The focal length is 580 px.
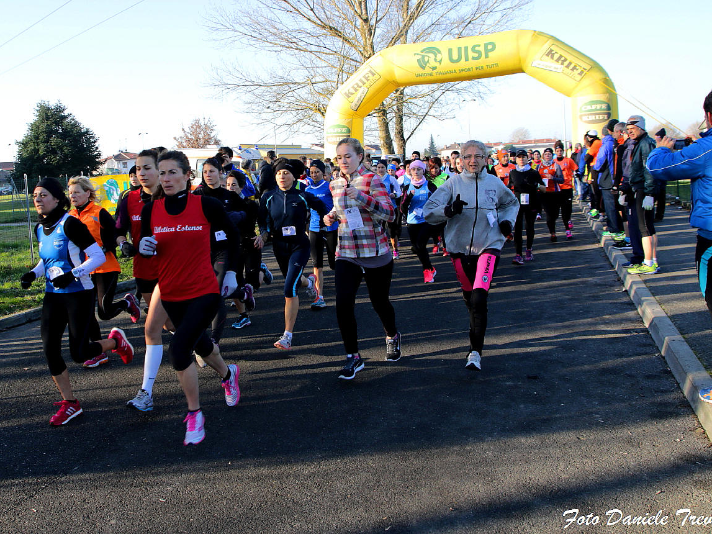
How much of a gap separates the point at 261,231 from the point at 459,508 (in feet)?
13.9

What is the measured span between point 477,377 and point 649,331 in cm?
218

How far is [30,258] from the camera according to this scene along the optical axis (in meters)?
13.3

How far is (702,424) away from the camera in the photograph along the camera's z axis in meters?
3.82

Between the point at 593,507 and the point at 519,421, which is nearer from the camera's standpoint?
the point at 593,507

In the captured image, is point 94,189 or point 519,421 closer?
point 519,421

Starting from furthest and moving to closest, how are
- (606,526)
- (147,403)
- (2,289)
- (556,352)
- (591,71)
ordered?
(591,71), (2,289), (556,352), (147,403), (606,526)

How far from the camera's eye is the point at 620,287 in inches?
318

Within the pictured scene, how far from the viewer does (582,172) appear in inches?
538

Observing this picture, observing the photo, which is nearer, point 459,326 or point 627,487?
point 627,487

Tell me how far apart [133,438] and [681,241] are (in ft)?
33.3

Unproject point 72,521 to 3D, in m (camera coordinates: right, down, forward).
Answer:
(-1.54, 1.38, 3.14)

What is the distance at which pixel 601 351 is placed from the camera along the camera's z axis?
5453mm

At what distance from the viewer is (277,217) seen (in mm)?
6556

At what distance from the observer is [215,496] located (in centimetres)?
332

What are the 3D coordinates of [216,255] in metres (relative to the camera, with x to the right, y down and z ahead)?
(-1.46, -0.12, 6.07)

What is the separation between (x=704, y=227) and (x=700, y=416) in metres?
1.27

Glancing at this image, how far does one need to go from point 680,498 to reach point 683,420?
1.06 m

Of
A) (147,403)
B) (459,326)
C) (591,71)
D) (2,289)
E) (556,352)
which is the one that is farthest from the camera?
(591,71)

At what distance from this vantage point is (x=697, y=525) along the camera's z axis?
2.80 m

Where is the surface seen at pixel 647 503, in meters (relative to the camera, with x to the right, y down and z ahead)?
(1.51, 1.22, 3.00)

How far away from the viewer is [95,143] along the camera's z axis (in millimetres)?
45495

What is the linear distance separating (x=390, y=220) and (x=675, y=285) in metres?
4.34
